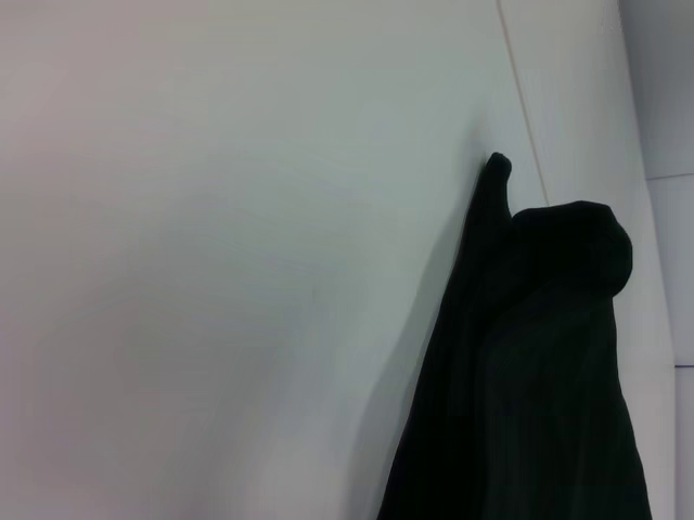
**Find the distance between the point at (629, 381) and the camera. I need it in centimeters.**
68.5

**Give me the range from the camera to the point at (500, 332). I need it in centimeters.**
28.2

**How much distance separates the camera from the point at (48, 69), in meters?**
0.111

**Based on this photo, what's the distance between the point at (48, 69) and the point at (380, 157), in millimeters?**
126

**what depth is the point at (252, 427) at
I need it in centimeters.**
15.1

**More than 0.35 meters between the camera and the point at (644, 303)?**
yep

